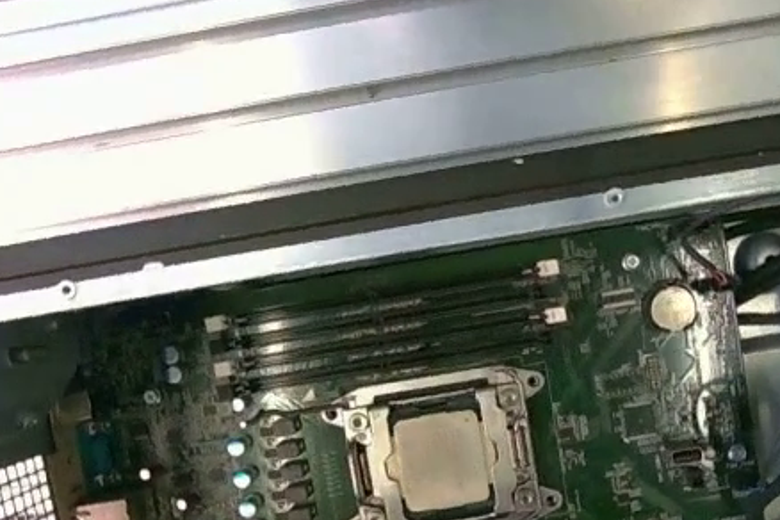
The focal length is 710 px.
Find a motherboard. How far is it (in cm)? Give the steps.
Location: (314, 455)
Edge pixels: (77, 507), (751, 455)
Apparent span = √((751 − 77)² + (507 − 455)²) = 676 px
True span ≈ 30.0 cm
Distance from the camera = focal length × true span ÷ apparent span = 710 × 30.0 ÷ 676 = 31.5 cm
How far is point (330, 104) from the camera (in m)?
0.346
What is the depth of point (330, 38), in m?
0.343
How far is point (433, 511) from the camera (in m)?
0.325
